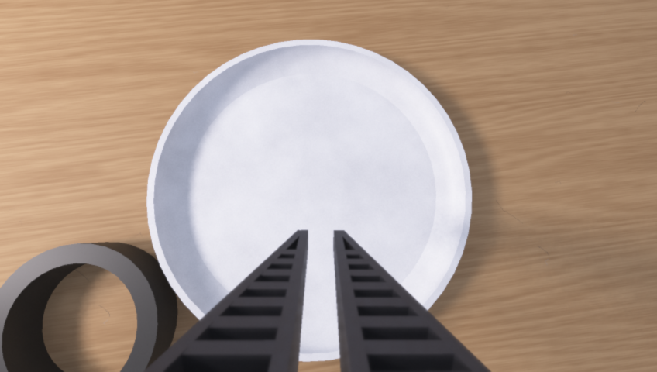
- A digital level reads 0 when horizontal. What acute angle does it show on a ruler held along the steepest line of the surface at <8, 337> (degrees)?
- 90 deg
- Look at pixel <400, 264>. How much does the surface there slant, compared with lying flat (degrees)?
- 0 deg
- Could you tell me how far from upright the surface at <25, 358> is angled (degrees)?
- 0 deg
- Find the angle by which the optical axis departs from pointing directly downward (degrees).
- 9 deg
